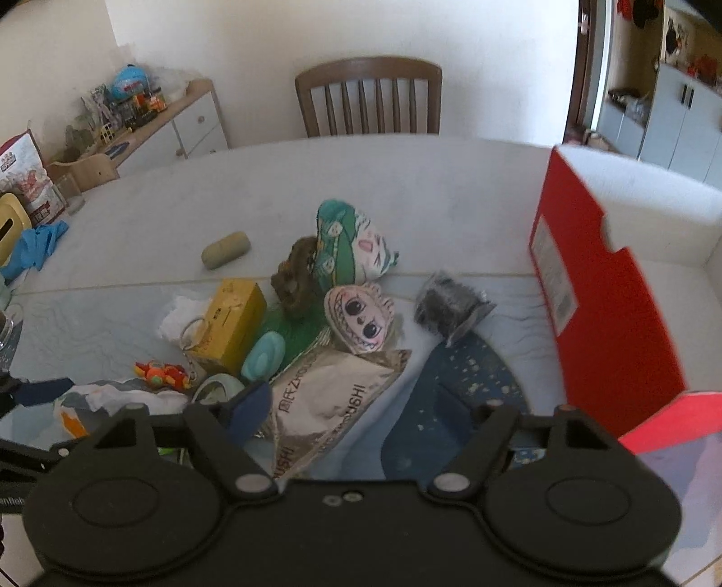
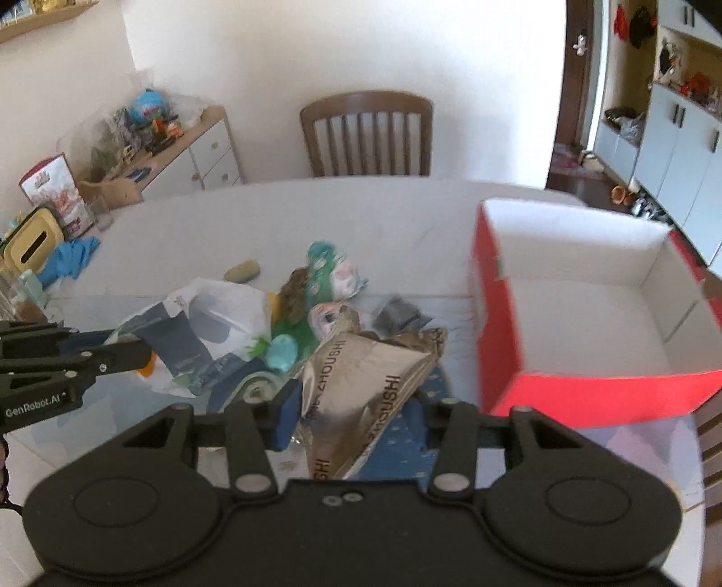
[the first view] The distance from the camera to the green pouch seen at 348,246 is 24 centimetres.
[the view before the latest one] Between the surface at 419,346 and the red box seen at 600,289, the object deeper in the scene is the surface at 419,346.
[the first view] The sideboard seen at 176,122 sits 66 centimetres from the camera.
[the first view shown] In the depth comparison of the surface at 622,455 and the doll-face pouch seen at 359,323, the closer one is the surface at 622,455.
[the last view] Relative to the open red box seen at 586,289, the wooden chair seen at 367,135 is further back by 71 centimetres.
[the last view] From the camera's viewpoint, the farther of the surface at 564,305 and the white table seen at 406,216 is the white table seen at 406,216.
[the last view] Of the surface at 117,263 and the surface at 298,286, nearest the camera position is the surface at 298,286.
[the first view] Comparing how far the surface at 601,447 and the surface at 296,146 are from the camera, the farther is the surface at 296,146.
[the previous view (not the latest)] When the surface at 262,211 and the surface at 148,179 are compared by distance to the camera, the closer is the surface at 262,211.
